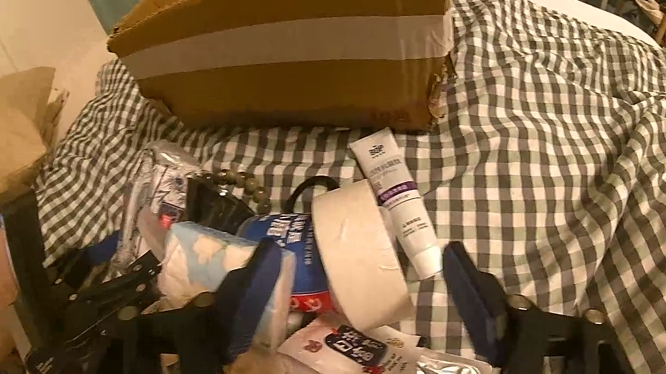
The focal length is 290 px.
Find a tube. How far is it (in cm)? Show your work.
Position in the image: (400, 201)
Opposite edges: (388, 211), (420, 195)
Size in pixels = √((420 - 388)² + (211 - 195)²) = 36 px
Physical size ≈ 2.4 cm
Depth = focal length × physical size / size in pixels = 290 × 2.4 / 36 = 19.3 cm
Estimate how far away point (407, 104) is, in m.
0.194
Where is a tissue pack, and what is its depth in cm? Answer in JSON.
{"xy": [214, 256], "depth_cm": 12.1}
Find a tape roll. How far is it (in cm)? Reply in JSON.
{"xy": [362, 252], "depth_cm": 11.4}
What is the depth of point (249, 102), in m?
0.210
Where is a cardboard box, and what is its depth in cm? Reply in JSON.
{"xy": [288, 43], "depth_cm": 15.7}
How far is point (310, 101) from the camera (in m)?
0.202
